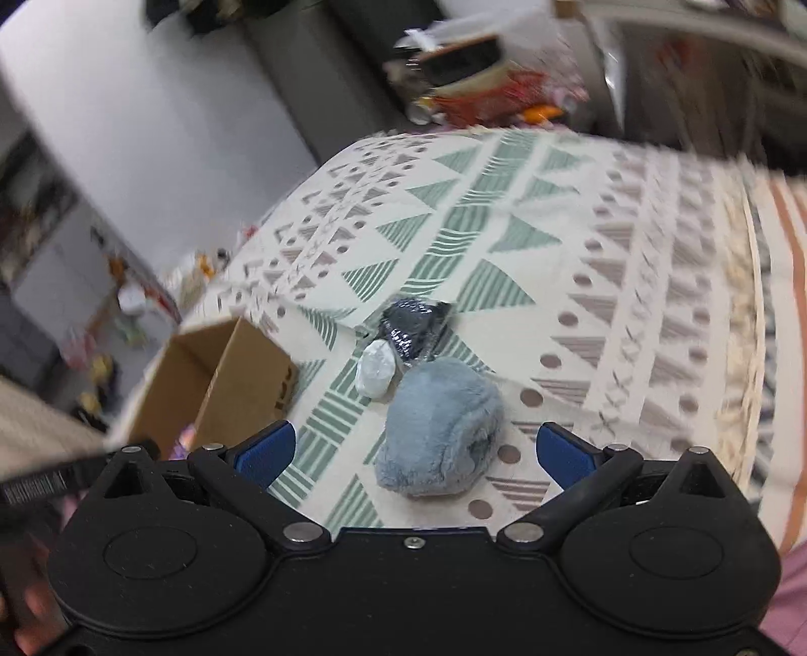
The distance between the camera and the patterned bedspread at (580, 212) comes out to 36.9 centimeters.
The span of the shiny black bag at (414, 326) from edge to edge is 5.9 centimeters.
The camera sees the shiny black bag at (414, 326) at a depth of 31.9 centimeters.
